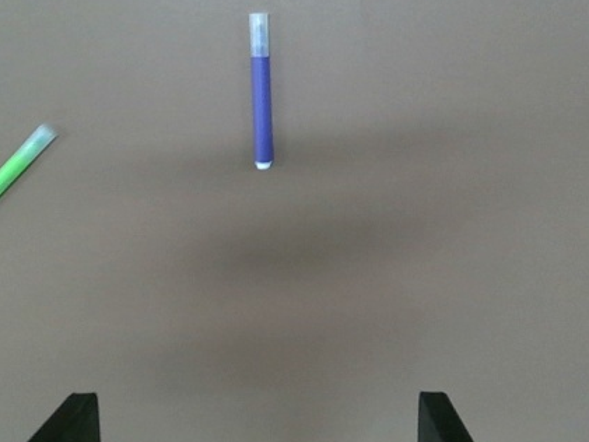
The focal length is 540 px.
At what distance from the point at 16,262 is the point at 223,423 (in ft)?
0.872

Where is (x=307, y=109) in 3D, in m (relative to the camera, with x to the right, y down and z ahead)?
(0.011, -0.097, 0.471)

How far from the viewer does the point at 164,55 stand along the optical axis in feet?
1.498

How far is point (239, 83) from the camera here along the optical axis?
0.464m

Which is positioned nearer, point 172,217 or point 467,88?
point 467,88

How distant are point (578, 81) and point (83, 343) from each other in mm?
526

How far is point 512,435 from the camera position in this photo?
58.0cm

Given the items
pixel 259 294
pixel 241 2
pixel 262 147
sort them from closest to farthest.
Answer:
pixel 241 2 → pixel 262 147 → pixel 259 294

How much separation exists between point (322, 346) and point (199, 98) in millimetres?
269

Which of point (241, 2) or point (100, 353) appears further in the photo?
point (100, 353)

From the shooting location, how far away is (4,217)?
0.506m

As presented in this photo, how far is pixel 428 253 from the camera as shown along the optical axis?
514mm

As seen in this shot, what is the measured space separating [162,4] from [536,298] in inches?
17.21

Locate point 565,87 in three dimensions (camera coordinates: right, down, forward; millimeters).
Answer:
(235, -116, 462)

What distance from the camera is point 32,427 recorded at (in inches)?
22.93

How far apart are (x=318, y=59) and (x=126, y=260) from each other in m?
0.260

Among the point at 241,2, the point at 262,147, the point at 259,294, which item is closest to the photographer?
the point at 241,2

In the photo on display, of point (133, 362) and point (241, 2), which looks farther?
point (133, 362)

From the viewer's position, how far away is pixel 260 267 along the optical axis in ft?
1.707

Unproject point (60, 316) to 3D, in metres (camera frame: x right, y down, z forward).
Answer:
(-0.232, 0.095, 0.539)

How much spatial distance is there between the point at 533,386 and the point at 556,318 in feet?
0.262

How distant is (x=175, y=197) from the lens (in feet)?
1.635

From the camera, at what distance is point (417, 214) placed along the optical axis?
501 mm
